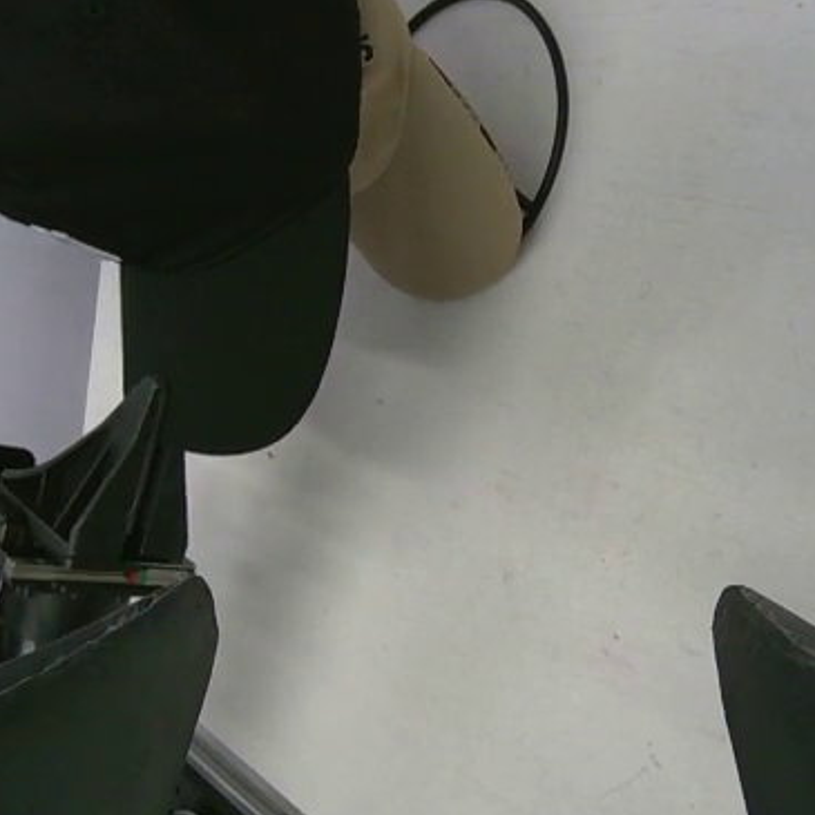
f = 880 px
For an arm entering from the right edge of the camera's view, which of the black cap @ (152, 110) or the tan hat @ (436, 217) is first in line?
the tan hat

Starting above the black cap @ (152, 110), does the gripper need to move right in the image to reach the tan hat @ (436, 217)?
yes

